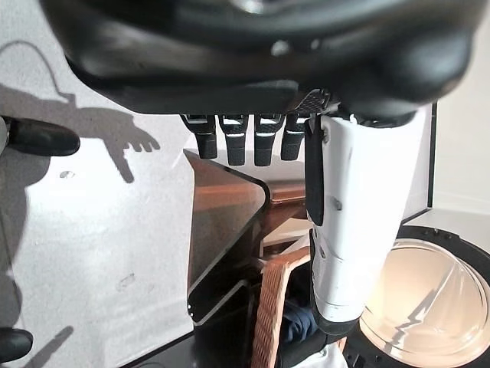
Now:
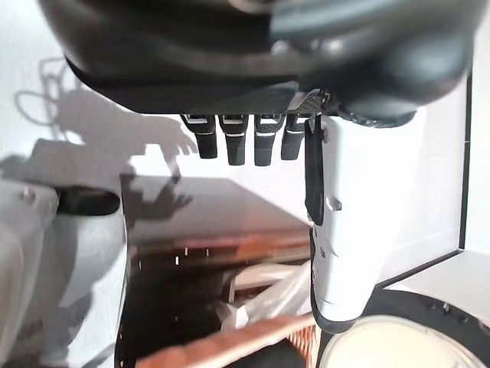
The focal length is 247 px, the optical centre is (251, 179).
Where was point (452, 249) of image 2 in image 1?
[422, 208]
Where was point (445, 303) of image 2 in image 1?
[434, 228]
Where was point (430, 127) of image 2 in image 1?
hidden
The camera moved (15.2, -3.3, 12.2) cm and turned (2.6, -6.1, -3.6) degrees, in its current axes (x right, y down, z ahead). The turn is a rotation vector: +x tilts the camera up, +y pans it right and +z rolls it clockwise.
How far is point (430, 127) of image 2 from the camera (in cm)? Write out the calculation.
Match in image 1: hidden, so can't triangulate
Depth by eye ≈ 90.3 cm
